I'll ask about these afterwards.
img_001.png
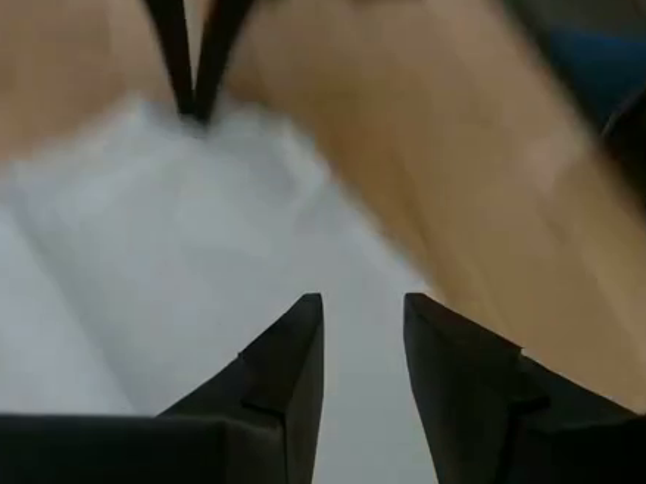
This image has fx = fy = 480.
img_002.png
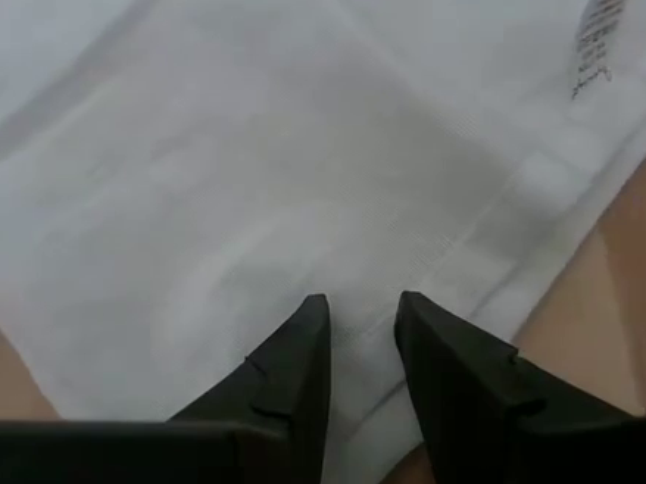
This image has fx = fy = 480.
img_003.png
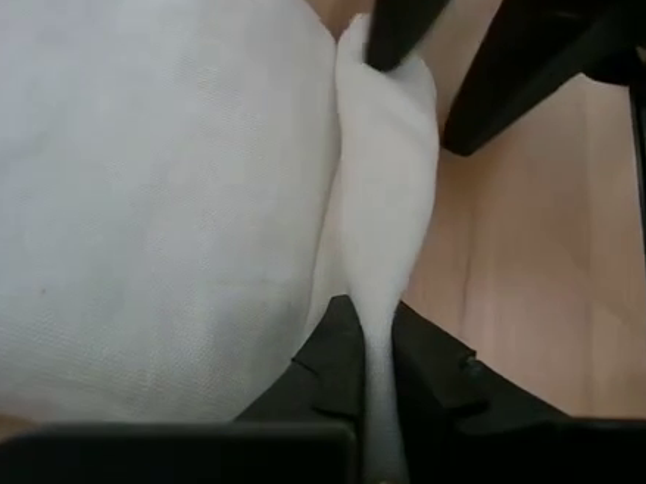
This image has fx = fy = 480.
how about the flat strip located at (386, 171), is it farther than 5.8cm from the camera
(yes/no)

Yes

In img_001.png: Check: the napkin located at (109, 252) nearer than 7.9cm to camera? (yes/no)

No

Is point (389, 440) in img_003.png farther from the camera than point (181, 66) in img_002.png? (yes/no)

No

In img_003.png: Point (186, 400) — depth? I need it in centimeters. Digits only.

9.5

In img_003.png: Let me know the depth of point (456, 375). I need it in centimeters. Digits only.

6.8

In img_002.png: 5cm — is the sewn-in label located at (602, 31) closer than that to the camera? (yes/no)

No

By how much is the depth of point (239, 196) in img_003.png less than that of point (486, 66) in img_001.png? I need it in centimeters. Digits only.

16.6

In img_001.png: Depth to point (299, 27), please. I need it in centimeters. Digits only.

27.3

